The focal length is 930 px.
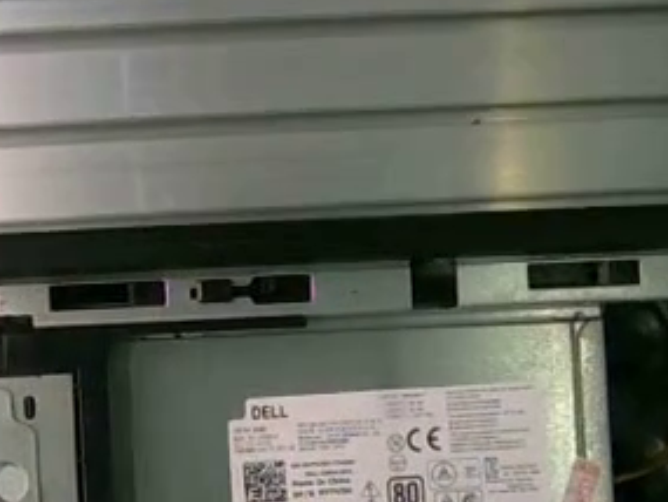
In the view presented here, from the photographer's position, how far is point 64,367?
20.3 centimetres

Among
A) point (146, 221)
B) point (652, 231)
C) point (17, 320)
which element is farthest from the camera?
point (146, 221)

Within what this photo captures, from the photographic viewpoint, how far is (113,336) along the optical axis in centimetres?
21.0

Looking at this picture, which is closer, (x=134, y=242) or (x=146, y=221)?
(x=134, y=242)

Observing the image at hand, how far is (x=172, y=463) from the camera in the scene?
214 mm

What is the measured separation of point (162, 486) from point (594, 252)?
4.54 inches

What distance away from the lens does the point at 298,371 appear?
0.22 meters

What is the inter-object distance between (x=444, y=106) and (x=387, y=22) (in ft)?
0.14

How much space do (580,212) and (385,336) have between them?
5.3 cm

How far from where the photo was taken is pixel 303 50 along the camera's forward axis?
1.310ft

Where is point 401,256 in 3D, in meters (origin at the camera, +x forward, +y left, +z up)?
(0.219, -0.015, -0.002)

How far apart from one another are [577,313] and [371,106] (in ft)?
0.61

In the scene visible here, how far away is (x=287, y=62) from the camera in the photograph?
39.7 cm

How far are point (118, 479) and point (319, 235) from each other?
0.07 m

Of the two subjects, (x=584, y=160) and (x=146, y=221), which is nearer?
(x=146, y=221)

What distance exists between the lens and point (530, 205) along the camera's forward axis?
40.8 centimetres

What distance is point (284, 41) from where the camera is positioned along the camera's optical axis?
398 millimetres

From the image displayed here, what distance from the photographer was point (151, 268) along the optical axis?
20.9 centimetres

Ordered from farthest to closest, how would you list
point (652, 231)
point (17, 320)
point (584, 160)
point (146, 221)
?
1. point (584, 160)
2. point (146, 221)
3. point (652, 231)
4. point (17, 320)

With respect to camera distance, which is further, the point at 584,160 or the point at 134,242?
the point at 584,160

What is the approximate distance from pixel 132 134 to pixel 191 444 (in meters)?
0.20

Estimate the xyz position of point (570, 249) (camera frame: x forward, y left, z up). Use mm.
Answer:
(227, -54, 0)

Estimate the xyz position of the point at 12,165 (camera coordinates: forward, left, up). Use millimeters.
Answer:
(372, 132, 36)
